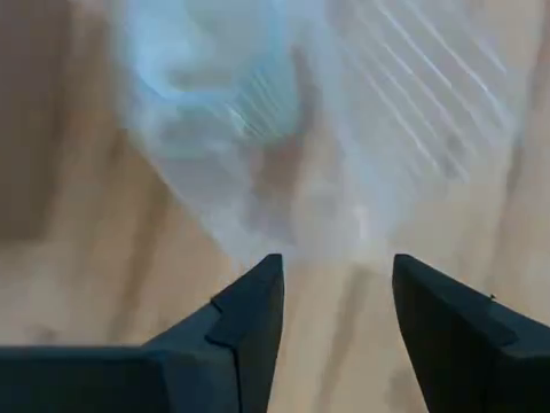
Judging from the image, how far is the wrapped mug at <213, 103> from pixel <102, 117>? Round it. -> Taking depth into account, the wrapped mug at <213, 103> and pixel <102, 117> are 4 in apart.
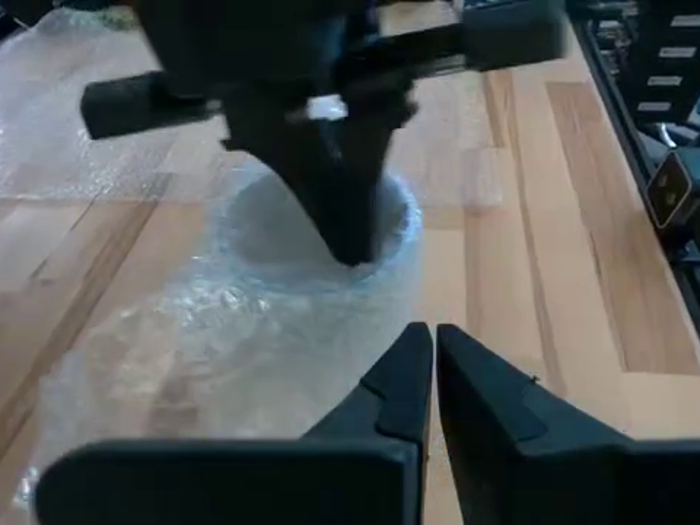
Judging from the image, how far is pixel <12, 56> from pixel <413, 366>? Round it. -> Taking depth into account, pixel <12, 56> and pixel <413, 366> are 29 in apart.
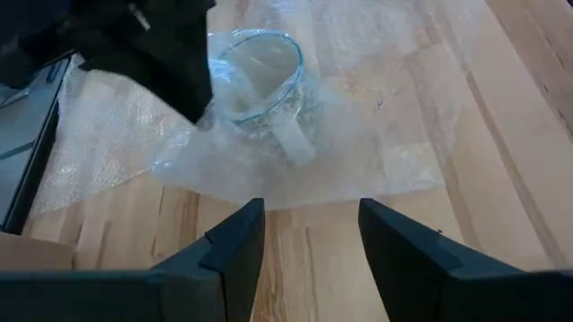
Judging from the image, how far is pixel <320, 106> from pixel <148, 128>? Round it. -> Taking depth into account, pixel <320, 106> and pixel <148, 128> are 10 in apart.
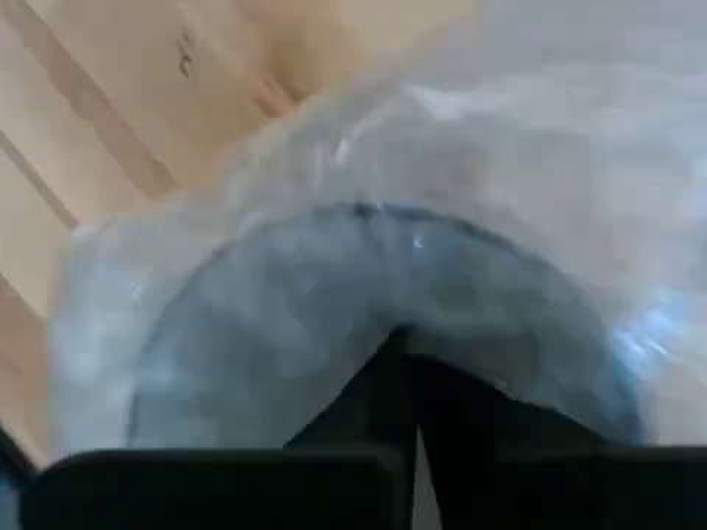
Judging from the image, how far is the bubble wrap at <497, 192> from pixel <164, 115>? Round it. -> Taking depth into account, the bubble wrap at <497, 192> and pixel <164, 115> are 5 in apart.
